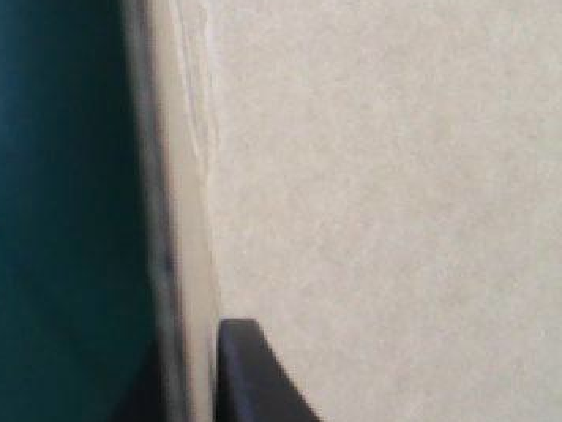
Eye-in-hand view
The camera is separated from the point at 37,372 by 20 cm.
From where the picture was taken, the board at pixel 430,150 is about 24 cm away.
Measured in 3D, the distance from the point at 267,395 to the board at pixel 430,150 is 16 cm.
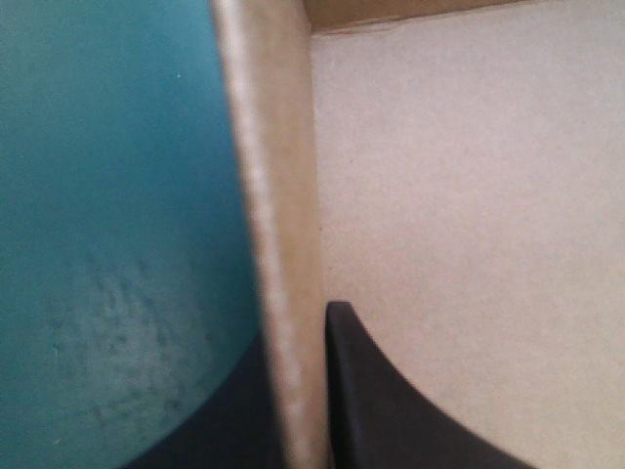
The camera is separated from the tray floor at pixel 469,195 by 15 cm.
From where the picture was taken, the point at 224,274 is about 16 cm away.
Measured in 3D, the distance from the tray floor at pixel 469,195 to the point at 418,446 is 10 cm.
